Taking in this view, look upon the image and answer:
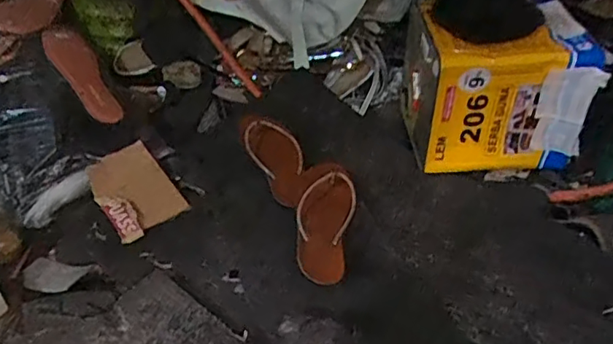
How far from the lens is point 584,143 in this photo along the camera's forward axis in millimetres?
980

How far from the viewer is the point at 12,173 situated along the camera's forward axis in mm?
878

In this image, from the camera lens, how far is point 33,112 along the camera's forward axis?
0.893m

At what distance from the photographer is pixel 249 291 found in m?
0.793

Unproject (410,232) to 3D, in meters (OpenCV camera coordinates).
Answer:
(0.165, 0.095, 0.881)

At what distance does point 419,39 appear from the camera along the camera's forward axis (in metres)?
0.877

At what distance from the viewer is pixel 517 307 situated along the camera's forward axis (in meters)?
0.763

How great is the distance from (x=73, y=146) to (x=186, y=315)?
1.239 ft

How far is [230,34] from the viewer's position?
114.5 cm

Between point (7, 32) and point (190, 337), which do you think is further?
point (7, 32)

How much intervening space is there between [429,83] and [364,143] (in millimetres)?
158

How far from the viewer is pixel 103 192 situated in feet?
2.821

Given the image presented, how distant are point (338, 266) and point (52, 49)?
1.989 ft

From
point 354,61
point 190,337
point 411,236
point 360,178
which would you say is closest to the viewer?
point 190,337

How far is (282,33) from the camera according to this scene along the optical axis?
115.2 centimetres

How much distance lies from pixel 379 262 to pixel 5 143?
2.030 ft

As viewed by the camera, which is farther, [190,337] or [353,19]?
[353,19]

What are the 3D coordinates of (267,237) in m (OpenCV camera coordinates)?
(-0.059, 0.100, 0.843)

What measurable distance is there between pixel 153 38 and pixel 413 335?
818 mm

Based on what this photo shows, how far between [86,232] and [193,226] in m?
0.158

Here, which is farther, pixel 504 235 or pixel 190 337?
pixel 504 235

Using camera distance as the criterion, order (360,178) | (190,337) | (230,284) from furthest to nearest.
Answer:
(360,178)
(230,284)
(190,337)

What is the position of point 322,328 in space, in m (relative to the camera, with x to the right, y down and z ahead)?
(0.021, 0.203, 0.723)
